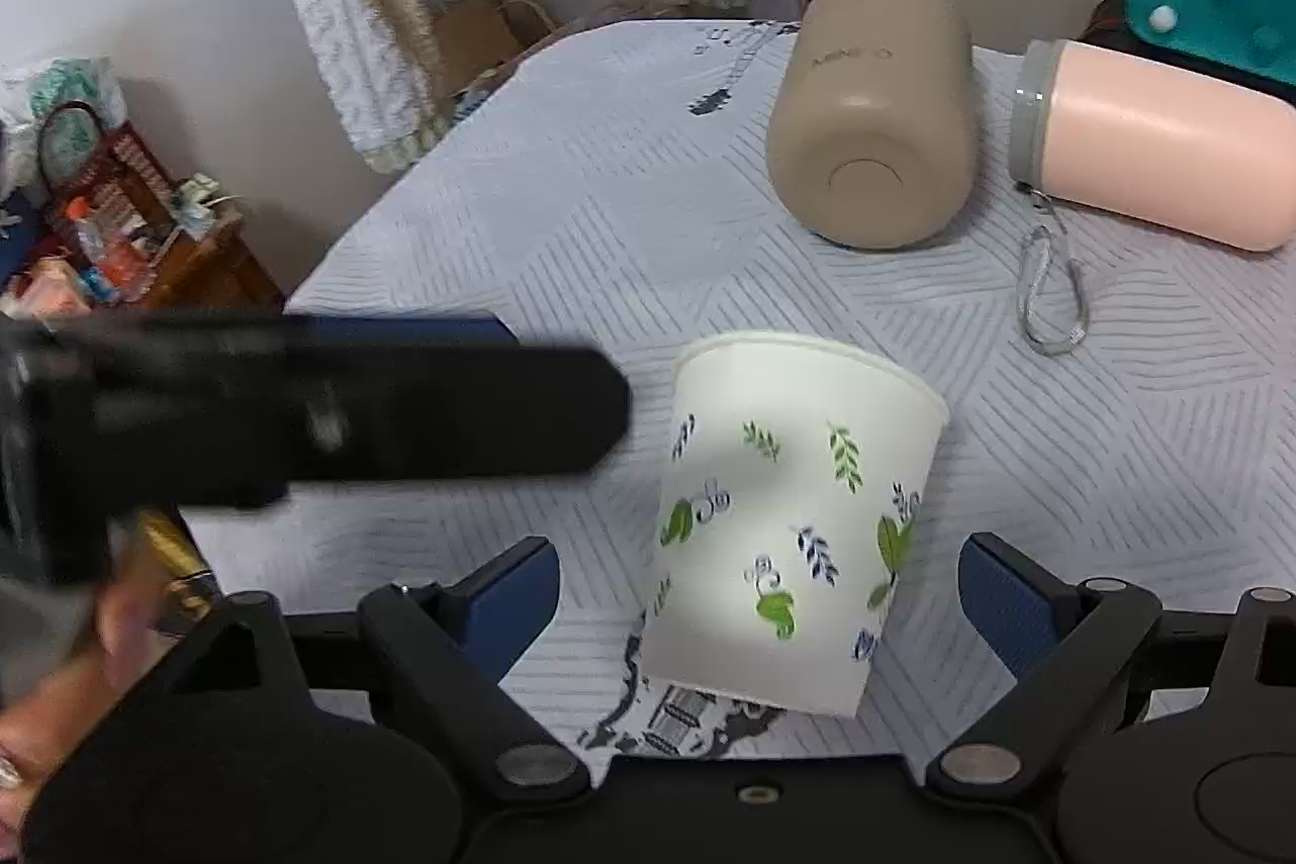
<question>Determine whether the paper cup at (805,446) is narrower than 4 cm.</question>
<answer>no</answer>
